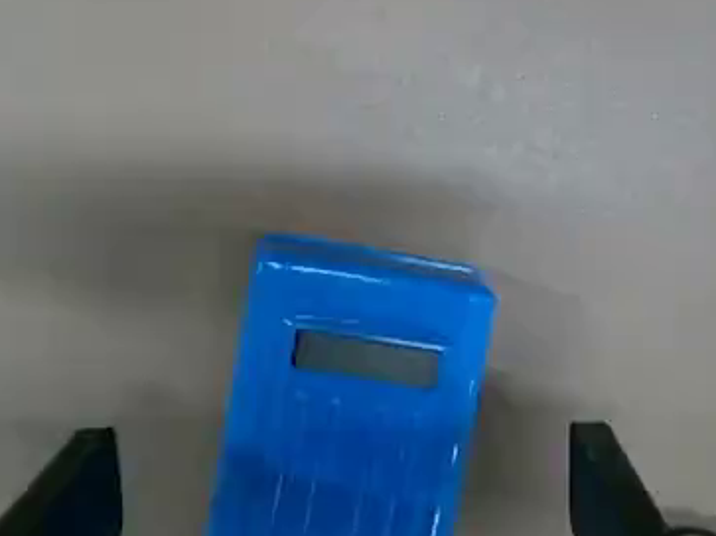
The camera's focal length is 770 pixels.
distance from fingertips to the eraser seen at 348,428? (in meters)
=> 0.004
